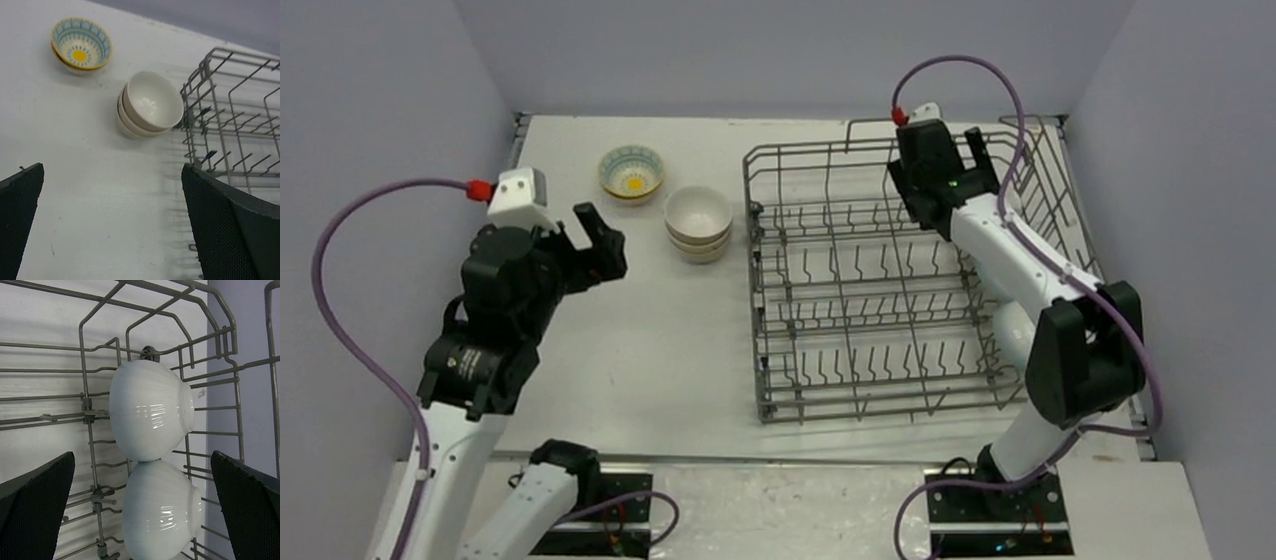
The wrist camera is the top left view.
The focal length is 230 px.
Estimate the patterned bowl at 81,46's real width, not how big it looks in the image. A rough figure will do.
5 in, roughly.

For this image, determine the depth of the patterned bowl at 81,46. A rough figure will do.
19 in, roughly.

